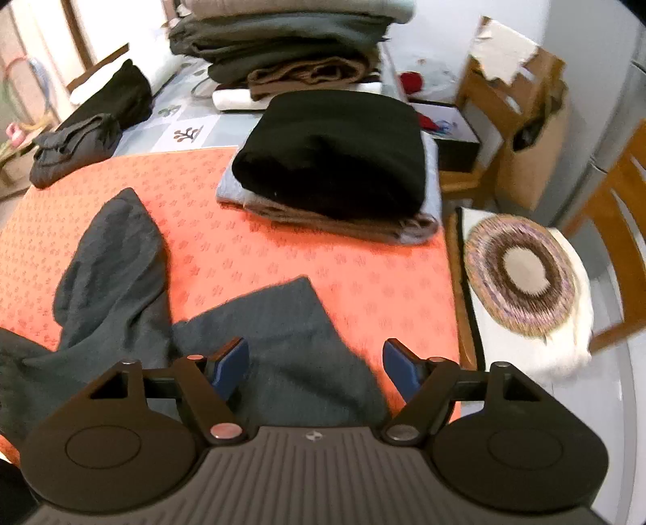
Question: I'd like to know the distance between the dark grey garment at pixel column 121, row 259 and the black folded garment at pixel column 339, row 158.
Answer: 21.9 cm.

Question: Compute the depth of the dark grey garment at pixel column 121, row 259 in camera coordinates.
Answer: 24.4 cm.

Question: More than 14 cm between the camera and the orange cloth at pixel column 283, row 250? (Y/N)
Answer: Y.

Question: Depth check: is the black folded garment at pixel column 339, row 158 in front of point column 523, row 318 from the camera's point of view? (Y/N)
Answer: Y.

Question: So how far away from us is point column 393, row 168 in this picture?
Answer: 19.1 cm.

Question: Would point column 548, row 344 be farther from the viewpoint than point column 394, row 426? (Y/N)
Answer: Y.

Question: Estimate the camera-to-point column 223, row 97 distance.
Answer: 40.3 cm.

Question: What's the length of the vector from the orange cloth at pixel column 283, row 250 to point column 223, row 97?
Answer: 30.9 cm.

